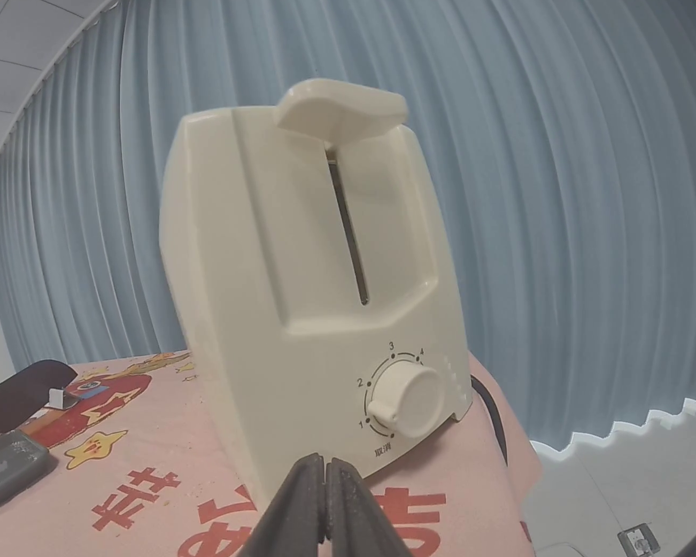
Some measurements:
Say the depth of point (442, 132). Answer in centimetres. 75.6 cm
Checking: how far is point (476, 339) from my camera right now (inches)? 34.1 in
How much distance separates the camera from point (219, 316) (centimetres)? 7.8 cm
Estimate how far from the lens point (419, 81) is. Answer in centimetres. 69.3 cm
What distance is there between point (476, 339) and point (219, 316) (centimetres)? 93.2 cm
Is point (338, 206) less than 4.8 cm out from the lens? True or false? false
